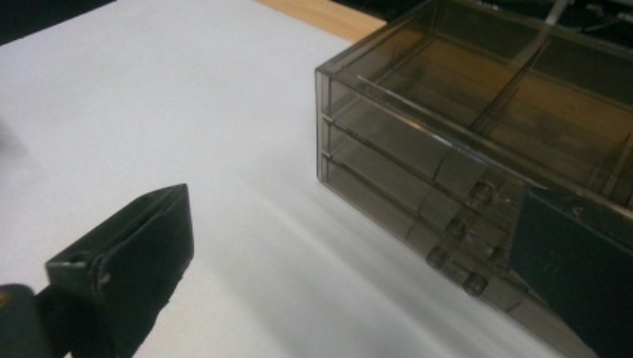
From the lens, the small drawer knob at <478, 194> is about 0.155 metres away.
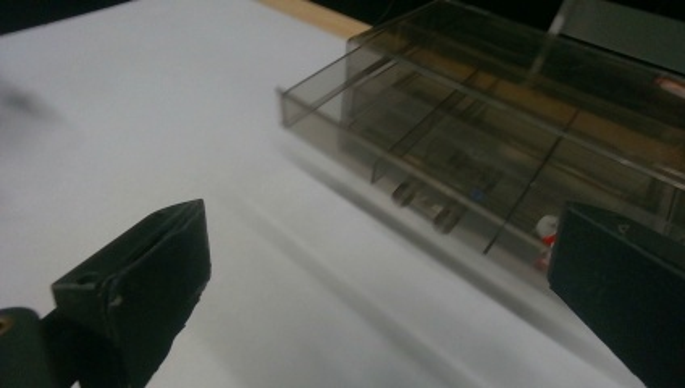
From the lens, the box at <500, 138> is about 0.218 metres away.
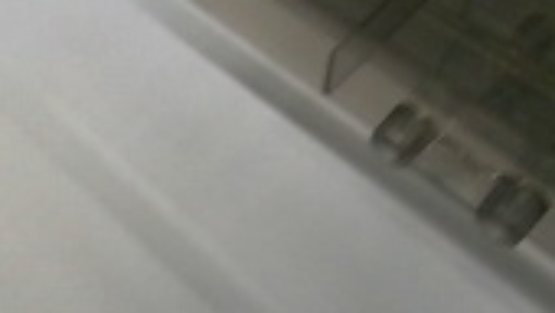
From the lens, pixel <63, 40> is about 0.267 metres away.
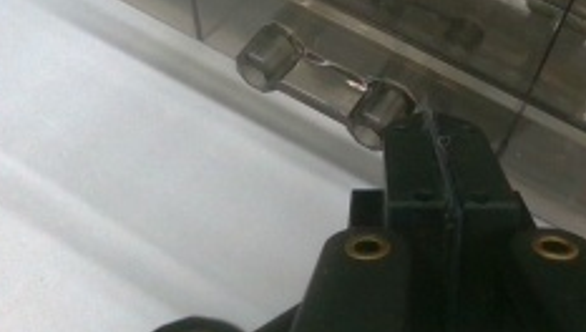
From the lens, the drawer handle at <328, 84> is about 0.117 metres away.
